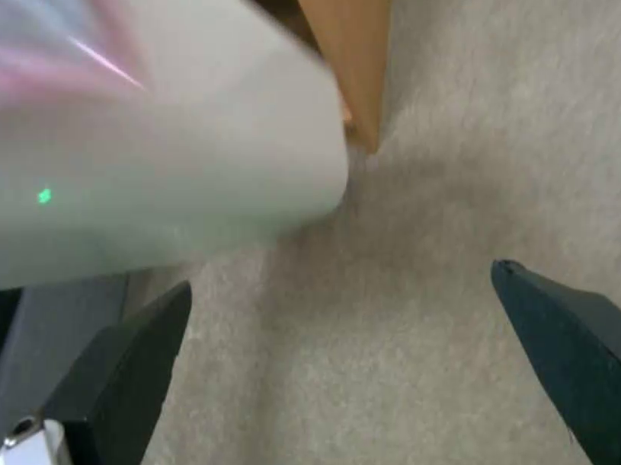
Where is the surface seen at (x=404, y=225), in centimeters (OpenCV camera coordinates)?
(13.3, -0.7, 51.6)

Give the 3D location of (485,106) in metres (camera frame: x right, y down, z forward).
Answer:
(0.247, -0.133, 0.518)

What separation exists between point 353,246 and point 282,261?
4.56 inches

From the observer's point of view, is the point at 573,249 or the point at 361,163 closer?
the point at 573,249

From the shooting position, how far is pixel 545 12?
0.516 m

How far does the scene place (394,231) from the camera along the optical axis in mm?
520

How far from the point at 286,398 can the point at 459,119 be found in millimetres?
387

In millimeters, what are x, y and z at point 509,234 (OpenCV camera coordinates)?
(247, 2, 453)

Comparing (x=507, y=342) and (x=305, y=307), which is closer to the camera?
(x=507, y=342)

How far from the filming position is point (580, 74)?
471mm

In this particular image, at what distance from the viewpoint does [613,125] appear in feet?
1.429

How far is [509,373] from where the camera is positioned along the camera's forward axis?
0.402 m

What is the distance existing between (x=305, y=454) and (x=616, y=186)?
0.443 m

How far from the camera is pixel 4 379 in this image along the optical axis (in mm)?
523

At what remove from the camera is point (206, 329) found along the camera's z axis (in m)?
0.607

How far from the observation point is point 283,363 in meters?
0.525

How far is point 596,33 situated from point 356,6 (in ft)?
1.033

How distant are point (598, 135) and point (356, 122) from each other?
298 mm

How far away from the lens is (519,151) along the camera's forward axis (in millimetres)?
479

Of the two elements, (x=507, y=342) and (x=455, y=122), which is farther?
(x=455, y=122)

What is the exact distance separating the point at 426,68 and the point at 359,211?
8.07 inches
